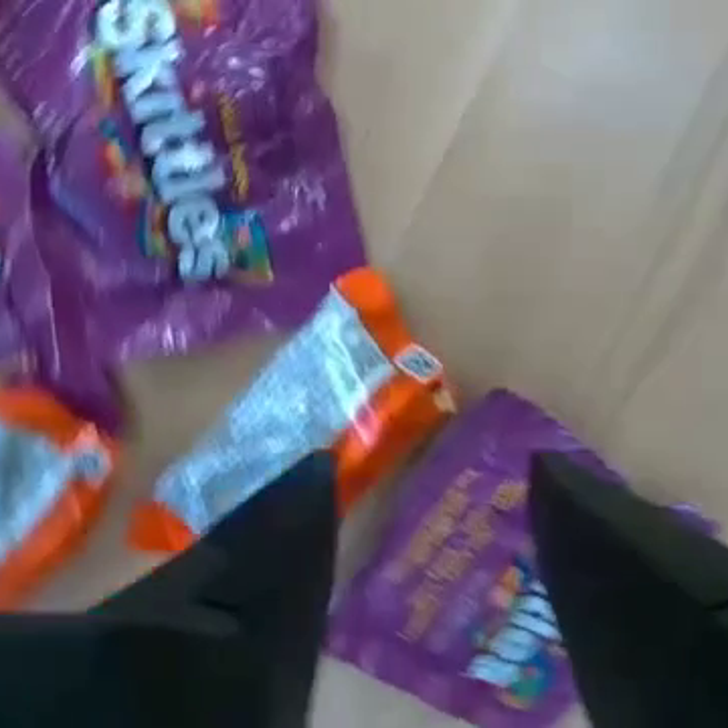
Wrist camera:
Input: If the image were spun half a turn in its own plane, would the purple packet at pixel (168, 94) lie to the right or left of the orange-red packet at pixel (348, 393)?
Output: Right
Input: With x counting up from the image's left edge, would assigning the purple packet at pixel (168, 94)'s x to the orange-red packet at pixel (348, 393) by mistake give an x that is too small or too large?
Output: Too small
